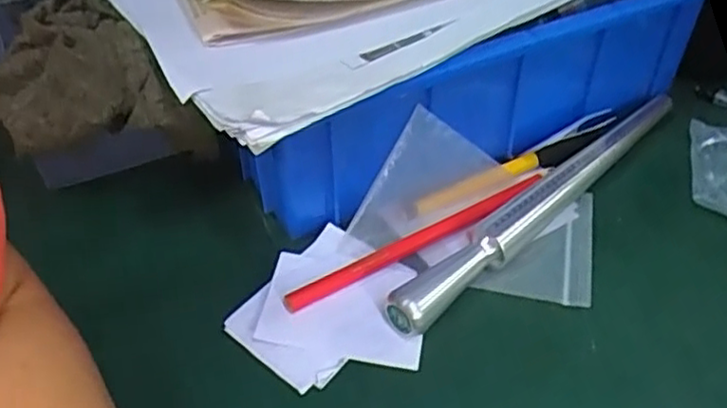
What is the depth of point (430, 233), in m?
0.33
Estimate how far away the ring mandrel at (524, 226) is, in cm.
35.5
